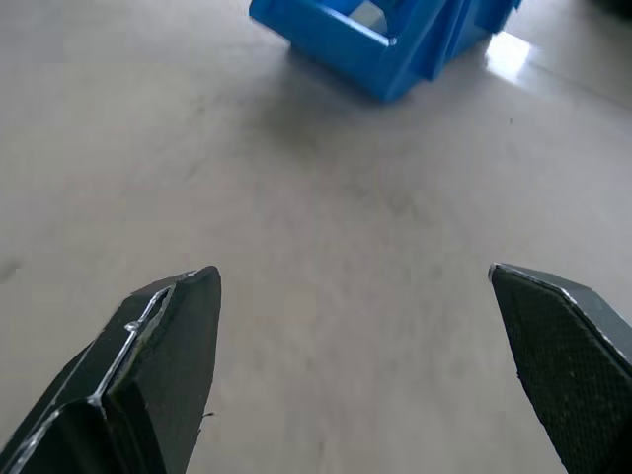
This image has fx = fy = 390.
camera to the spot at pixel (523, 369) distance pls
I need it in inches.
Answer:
It's about 3.4 in away.
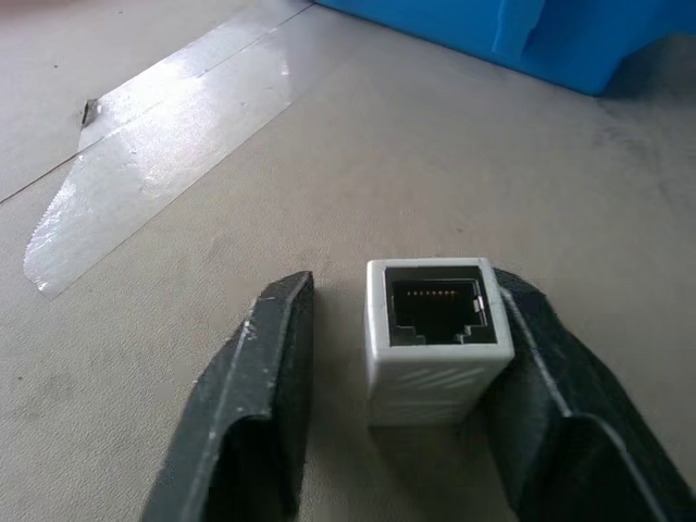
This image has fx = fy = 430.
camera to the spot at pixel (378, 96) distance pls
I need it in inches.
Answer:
It's about 6.0 in away.
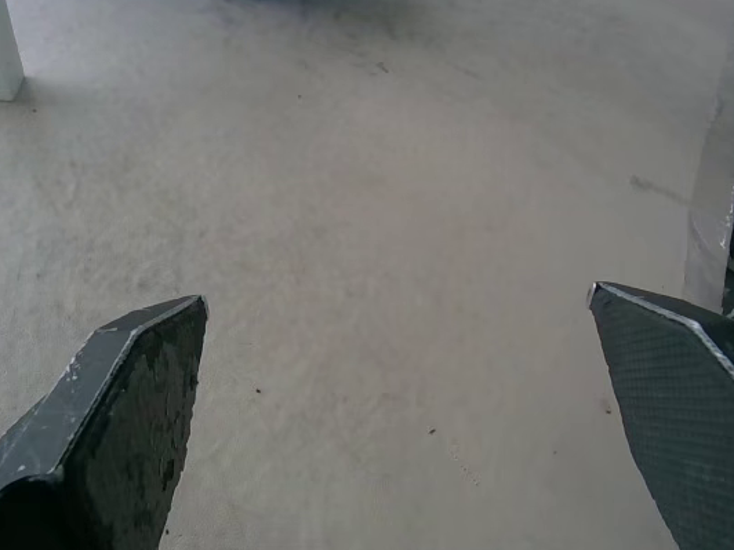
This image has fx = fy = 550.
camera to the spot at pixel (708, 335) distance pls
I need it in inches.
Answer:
It's about 2.8 in away.
